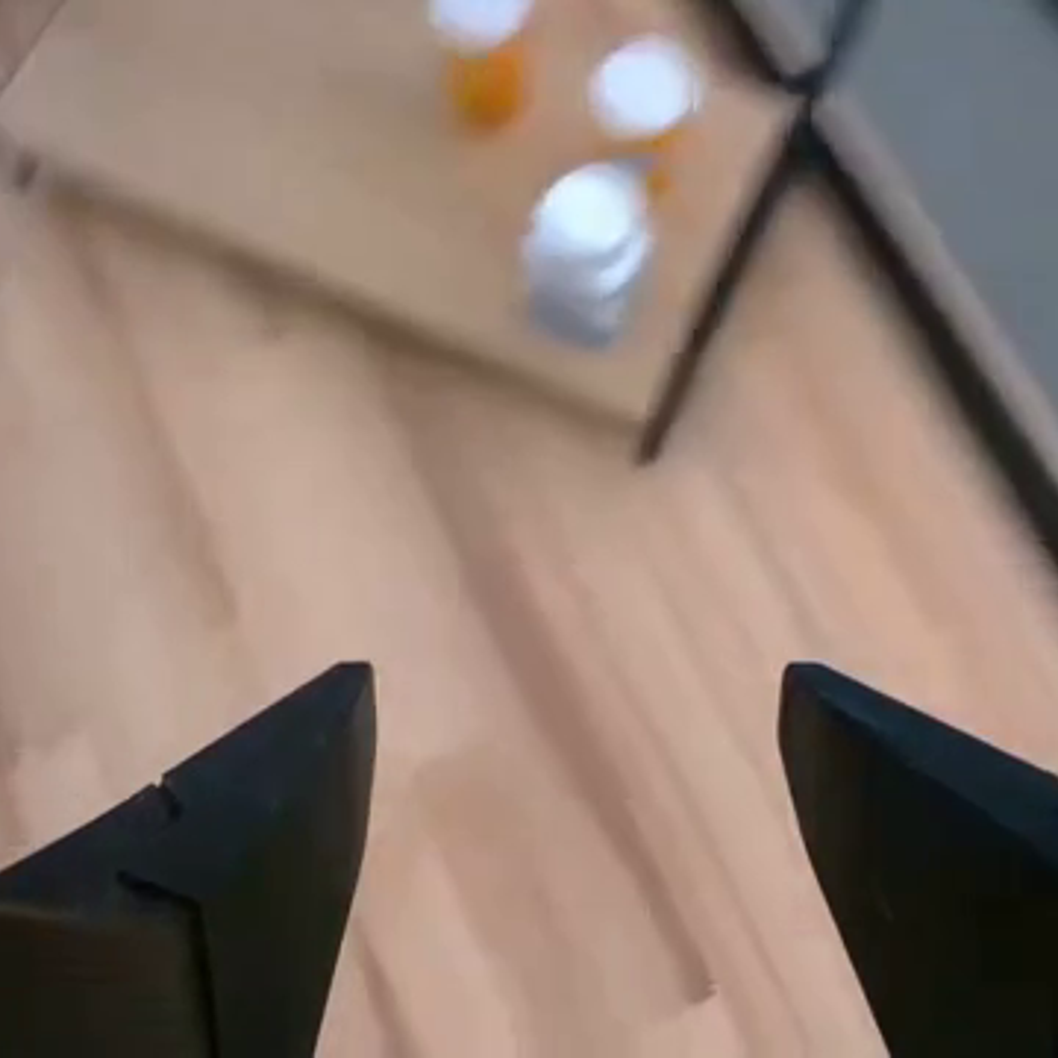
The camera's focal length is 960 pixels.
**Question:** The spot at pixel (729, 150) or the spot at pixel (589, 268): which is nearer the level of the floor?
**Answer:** It's the spot at pixel (729, 150).

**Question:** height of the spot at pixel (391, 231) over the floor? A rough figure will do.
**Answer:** Its height is 0.04 m.

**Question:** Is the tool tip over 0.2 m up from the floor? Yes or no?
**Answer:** yes

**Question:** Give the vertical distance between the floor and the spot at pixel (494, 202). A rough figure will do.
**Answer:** Its height is 0.04 m.

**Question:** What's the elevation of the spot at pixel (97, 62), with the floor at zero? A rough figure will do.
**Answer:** It's 0.04 m up.

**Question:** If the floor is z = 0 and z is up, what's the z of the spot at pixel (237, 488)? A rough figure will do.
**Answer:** It's 0.00 m up.

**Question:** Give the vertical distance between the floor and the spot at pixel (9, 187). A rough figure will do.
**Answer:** It's 0.00 m up.

